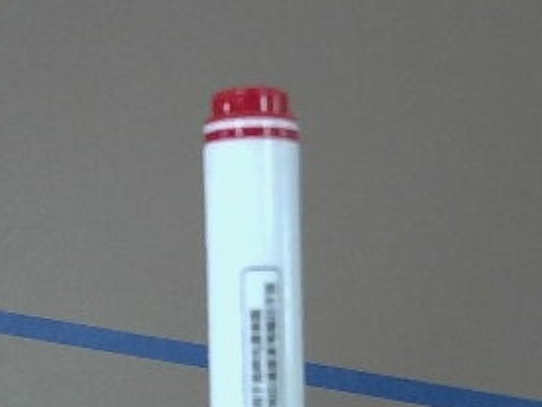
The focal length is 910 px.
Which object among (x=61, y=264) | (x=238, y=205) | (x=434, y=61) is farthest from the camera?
(x=61, y=264)

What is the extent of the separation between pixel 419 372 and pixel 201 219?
10.9cm

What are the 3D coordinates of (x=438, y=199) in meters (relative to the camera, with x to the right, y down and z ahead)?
(0.065, -0.001, 0.364)

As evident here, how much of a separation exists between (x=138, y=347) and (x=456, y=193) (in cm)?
14.5

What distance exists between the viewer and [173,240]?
37.4cm

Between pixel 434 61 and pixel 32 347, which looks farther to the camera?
pixel 32 347

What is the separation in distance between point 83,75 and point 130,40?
0.024 meters

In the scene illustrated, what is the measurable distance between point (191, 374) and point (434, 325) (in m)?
0.103

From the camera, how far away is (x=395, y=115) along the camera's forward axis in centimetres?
35.9

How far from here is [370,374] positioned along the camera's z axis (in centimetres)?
38.0

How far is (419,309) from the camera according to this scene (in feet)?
1.225

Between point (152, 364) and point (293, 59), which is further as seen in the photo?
point (152, 364)

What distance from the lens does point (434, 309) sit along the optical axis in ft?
1.224

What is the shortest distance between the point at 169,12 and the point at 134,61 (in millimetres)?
24

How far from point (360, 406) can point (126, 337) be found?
0.102 meters

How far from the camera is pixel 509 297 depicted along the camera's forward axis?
371 mm

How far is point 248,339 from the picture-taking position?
0.413 feet

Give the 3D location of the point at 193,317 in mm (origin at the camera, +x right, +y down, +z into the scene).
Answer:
(-33, 48, 380)

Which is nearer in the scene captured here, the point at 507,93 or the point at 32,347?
the point at 507,93

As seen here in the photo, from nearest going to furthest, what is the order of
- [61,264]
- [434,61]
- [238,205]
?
[238,205] < [434,61] < [61,264]

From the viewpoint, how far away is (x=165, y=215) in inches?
14.63

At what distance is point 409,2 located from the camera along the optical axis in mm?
351

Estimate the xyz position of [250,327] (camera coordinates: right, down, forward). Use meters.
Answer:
(-0.003, 0.017, 0.126)
